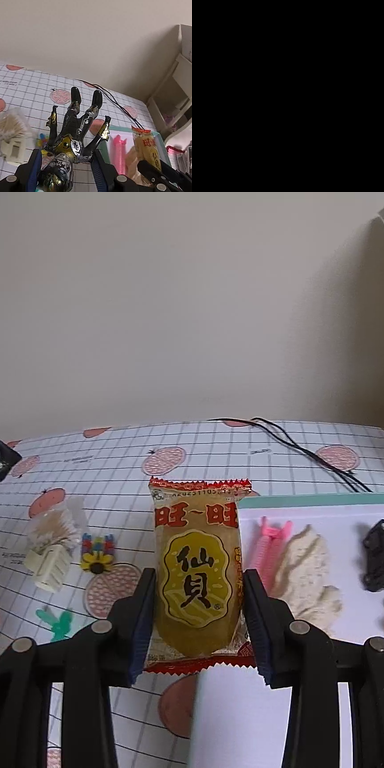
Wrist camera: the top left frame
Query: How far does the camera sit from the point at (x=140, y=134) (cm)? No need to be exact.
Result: 20 centimetres.
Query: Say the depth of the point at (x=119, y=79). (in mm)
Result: 620 millimetres.
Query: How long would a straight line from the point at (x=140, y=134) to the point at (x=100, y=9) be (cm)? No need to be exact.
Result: 43 centimetres.
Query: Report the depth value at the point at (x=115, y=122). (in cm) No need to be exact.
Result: 42 centimetres.
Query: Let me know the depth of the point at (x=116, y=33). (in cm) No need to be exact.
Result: 49 centimetres.
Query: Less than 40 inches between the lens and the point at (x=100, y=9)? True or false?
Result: True.
